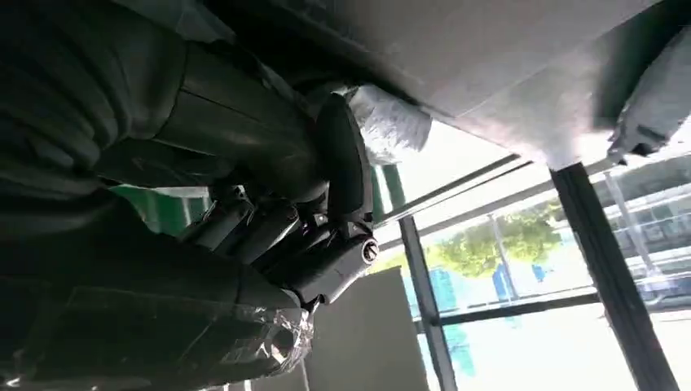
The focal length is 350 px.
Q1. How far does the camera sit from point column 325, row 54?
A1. 18.0 centimetres

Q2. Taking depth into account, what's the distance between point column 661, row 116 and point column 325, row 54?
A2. 29.7 centimetres

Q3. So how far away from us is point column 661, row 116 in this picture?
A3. 29.3 centimetres

